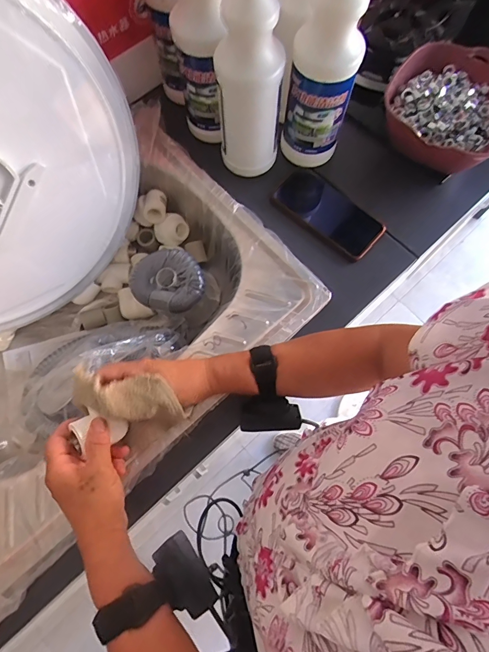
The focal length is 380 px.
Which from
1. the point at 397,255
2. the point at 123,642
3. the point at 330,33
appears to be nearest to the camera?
the point at 123,642

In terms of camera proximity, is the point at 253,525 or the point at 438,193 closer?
the point at 253,525

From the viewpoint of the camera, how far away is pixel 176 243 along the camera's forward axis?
63.3cm

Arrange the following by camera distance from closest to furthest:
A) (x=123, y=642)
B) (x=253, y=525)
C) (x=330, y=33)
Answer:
(x=123, y=642), (x=253, y=525), (x=330, y=33)

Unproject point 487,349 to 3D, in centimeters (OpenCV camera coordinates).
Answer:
(16.4, 1.6, 25.5)

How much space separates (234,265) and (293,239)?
92 mm

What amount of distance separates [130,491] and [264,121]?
490mm

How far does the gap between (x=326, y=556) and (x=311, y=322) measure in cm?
30.4

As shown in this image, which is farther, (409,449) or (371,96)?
(371,96)

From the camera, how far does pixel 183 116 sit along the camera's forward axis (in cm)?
61.7

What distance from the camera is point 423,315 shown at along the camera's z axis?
1.439m

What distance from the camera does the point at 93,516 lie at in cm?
33.2

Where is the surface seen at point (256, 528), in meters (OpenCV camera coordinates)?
(0.011, 0.196, 0.364)

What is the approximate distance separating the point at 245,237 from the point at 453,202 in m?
0.338

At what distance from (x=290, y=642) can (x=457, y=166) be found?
1.875 ft

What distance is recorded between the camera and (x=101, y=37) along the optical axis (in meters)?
0.535

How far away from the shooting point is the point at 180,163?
573 mm

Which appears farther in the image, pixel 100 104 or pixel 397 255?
pixel 397 255

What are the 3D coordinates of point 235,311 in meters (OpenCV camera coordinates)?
(-0.012, -0.019, 0.504)

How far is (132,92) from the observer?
0.616m

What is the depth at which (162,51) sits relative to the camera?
547mm

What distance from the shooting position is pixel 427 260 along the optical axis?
138.7cm

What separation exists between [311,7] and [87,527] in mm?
587
